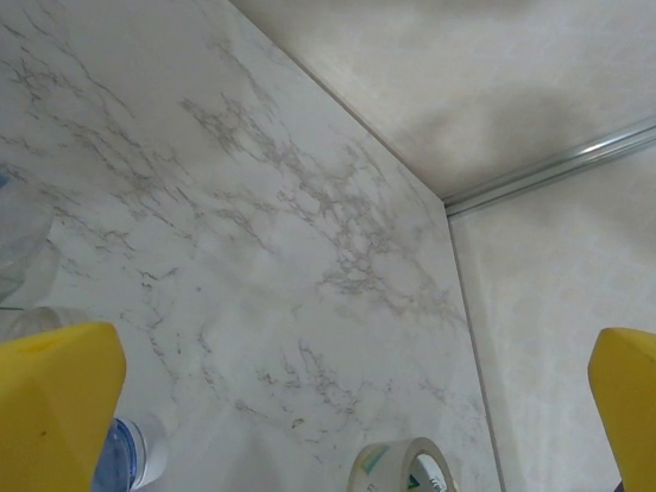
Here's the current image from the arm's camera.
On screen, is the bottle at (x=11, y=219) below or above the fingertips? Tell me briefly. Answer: In the frame, the bottle at (x=11, y=219) is above the fingertips.
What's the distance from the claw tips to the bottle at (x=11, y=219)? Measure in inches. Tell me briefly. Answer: About 8.6 inches straight-line.
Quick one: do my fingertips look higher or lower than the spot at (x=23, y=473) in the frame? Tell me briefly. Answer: In the frame, the fingertips appear higher than the spot at (x=23, y=473).
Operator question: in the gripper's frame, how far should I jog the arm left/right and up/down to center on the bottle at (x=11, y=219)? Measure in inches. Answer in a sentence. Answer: You'd move 6.8 inches left and 1.9 inches down.
